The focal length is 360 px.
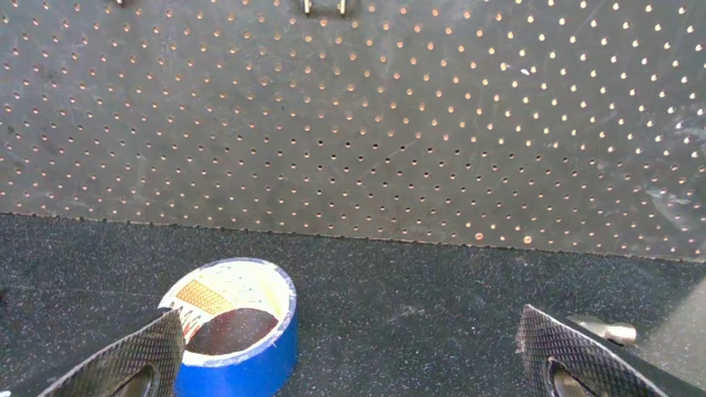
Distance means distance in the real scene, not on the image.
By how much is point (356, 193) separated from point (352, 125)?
0.069 metres

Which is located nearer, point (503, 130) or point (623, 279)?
point (503, 130)

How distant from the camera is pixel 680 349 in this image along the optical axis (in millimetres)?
284

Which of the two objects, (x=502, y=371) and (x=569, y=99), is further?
(x=569, y=99)

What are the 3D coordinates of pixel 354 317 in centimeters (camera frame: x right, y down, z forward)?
(0.3, 9.3, 29.3)

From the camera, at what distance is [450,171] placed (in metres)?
0.350

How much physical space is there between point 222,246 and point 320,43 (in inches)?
8.45

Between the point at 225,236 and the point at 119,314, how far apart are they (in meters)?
0.119

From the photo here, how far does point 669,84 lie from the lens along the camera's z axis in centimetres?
30.8

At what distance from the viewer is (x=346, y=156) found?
0.347 metres

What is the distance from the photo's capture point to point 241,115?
0.334 meters

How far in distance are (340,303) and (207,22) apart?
261mm

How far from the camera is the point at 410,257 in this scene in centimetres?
36.3

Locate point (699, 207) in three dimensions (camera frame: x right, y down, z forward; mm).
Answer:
(346, 6, 356)

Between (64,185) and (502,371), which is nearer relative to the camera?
(502,371)

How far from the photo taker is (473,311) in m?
0.305

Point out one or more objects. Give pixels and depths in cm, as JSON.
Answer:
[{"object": "tape roll", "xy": [231, 320], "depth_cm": 28.4}]

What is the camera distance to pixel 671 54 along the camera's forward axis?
298mm
